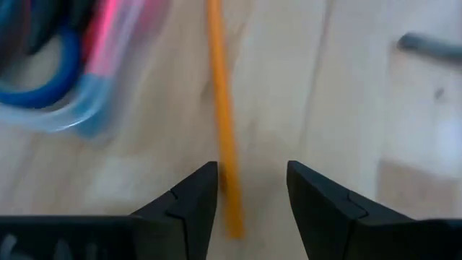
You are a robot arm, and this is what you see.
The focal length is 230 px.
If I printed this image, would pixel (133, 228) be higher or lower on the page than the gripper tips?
lower

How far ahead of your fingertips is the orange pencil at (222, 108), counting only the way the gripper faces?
0.8 cm

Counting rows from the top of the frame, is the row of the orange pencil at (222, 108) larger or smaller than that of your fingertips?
smaller

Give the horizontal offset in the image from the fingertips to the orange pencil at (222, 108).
left by 1.5 cm

